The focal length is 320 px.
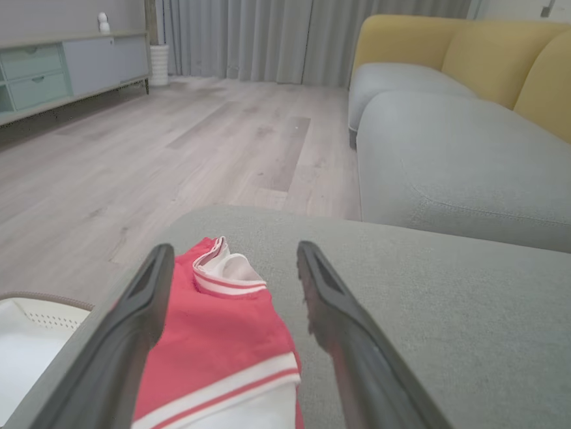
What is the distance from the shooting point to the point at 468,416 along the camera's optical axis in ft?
0.82

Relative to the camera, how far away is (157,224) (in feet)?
3.48

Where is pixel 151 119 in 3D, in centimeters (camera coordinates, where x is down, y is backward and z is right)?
(-65.9, -210.4, -92.2)

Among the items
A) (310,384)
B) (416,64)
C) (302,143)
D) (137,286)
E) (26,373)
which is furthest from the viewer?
(416,64)

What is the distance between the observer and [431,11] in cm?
324.1

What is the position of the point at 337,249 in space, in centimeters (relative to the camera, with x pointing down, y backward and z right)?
(4.5, -42.1, 6.4)

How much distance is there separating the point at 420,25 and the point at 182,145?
6.653 ft

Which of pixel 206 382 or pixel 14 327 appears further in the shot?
pixel 14 327

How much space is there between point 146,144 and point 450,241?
1.64 metres

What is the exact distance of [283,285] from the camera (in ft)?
1.15

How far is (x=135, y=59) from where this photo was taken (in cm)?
247.8

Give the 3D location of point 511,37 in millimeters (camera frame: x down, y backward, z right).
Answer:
(-825, -1638, 1047)

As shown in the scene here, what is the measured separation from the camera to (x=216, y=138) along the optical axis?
1.90m

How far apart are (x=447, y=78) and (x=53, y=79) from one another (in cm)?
235.2

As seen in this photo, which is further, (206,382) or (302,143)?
(302,143)

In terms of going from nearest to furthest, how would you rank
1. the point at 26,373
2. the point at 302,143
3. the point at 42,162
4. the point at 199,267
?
the point at 199,267 → the point at 26,373 → the point at 42,162 → the point at 302,143

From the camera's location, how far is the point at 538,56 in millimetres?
1431

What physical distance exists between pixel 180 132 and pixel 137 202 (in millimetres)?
867

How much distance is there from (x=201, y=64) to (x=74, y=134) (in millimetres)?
2319

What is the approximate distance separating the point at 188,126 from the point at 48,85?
0.85 meters

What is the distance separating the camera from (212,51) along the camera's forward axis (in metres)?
3.59

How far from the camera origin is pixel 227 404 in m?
0.19

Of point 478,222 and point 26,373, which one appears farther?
point 478,222
